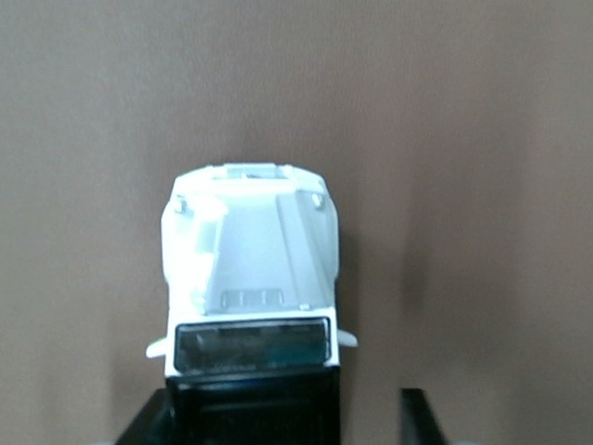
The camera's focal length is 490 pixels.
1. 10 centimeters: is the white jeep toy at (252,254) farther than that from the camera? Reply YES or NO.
YES
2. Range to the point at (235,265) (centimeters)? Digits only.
13.5
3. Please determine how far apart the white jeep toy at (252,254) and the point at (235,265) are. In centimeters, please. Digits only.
0.5
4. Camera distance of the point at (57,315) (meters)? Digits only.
0.163
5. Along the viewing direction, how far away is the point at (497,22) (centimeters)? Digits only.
16.4
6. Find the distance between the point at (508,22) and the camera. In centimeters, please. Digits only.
16.4
